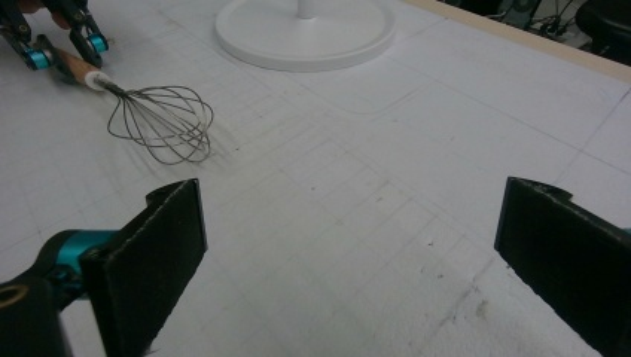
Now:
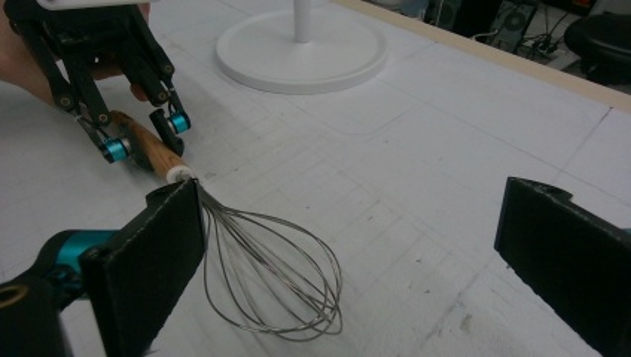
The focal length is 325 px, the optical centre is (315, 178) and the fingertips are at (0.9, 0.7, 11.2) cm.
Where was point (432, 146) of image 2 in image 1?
[443, 125]
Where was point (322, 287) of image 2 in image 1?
[329, 271]
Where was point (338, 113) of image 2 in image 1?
[344, 91]
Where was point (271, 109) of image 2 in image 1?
[274, 87]
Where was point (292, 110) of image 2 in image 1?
[296, 88]
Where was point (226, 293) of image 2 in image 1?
[225, 279]
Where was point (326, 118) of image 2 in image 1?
[332, 96]
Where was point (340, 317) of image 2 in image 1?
[349, 302]
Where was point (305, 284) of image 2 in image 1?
[311, 268]
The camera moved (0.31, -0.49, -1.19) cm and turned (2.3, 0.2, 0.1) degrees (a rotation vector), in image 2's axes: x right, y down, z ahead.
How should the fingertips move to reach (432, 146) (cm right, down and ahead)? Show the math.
Match in image 1: (443, 125)
Lens distortion: small
Corrected for the turn = (443, 125) rotated by (-2.3, -0.2, -0.1) degrees = (441, 138)
Shift in x = 441 - 432 = 9 px, too small to triangulate
Depth by eye ~ 27.2 cm
Right of the camera = (x - centre x) * depth / focal length = (432 - 315) * 27.2 / 325 = 9.8 cm
Down from the camera = (y - centre y) * depth / focal length = (146 - 178) * 27.2 / 325 = -2.7 cm
Offset = (right, down, depth) - fingertips = (9.8, -2.7, 27.2) - (0.9, 0.7, 11.2) = (8.9, -3.4, 16.0) cm
Between the fingers? no
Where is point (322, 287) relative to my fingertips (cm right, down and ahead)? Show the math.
Match in image 1: (329, 271)
Lens distortion: small
Corrected for the turn = (329, 271) rotated by (-2.3, -0.2, -0.1) degrees = (328, 285)
Shift in x = 328 - 322 = 6 px, too small to triangulate
Depth by eye ~ 18.6 cm
Right of the camera = (x - centre x) * depth / focal length = (322 - 315) * 18.6 / 325 = 0.4 cm
Down from the camera = (y - centre y) * depth / focal length = (287 - 178) * 18.6 / 325 = 6.2 cm
Offset = (right, down, depth) - fingertips = (0.4, 6.2, 18.6) - (0.9, 0.7, 11.2) = (-0.5, 5.5, 7.4) cm
Between the fingers? no
